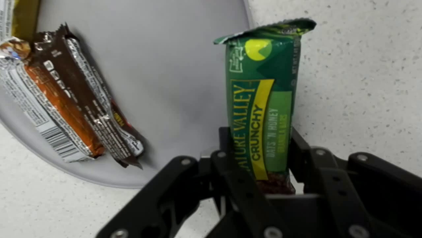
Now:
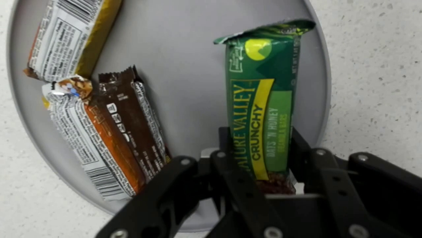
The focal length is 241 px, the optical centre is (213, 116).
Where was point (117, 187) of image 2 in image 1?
[72, 146]
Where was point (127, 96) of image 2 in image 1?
[60, 52]
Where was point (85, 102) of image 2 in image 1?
[25, 63]
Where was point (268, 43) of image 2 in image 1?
moved
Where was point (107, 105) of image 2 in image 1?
[44, 63]
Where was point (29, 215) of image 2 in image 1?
[9, 187]
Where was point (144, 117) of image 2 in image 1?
[80, 72]
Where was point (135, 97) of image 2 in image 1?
[68, 52]
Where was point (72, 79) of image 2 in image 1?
[10, 42]
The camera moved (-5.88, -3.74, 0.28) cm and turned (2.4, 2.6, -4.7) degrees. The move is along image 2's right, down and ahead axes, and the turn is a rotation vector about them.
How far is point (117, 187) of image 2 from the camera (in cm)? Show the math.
Same point in image 1: (72, 146)
Lens distortion: small
With the camera's turn undone = (72, 146) rotated by (-2.4, -2.6, 4.7) degrees = (54, 145)
Disparity in x = 54 − 117 = -63 px
Pixels from centre = 54 − 213 = -159 px
Depth = (focal length × move right − pixels from centre × move ahead) ÷ disparity = (241 × (-5.88) − (-159) × 0.28) ÷ (-63) = (-1417.08 − (-44.52)) ÷ (-63) = -1372.56 ÷ (-63) = 21.8 cm
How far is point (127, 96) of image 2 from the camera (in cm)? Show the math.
Same point in image 1: (60, 52)
Lens distortion: small
With the camera's turn undone = (60, 52) rotated by (-2.4, -2.6, 4.7) degrees = (52, 48)
Disparity in x = 52 − 127 = -75 px
Pixels from centre = 52 − 213 = -161 px
Depth = (focal length × move right − pixels from centre × move ahead) ÷ disparity = (241 × (-5.88) − (-161) × 0.28) ÷ (-75) = (-1417.08 − (-45.08)) ÷ (-75) = -1372 ÷ (-75) = 18.3 cm
